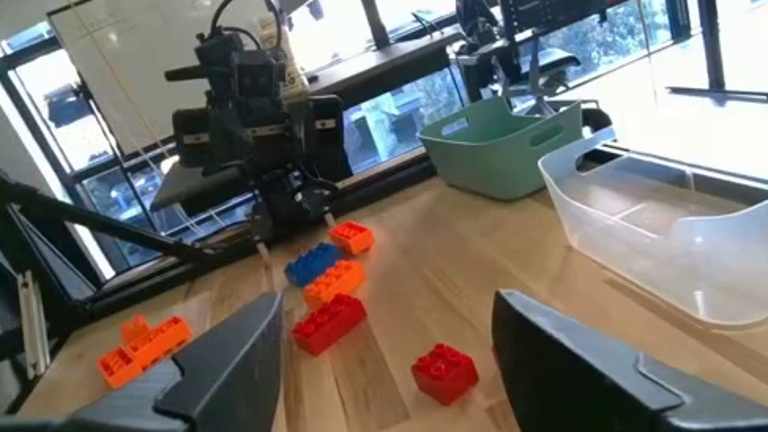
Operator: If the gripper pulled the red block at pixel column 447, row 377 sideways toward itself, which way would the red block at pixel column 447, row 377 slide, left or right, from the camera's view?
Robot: Left.
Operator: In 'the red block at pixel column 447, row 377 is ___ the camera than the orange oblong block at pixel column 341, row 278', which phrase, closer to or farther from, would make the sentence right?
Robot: Closer to.
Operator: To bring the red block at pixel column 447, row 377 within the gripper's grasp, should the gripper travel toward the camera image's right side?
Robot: Yes.
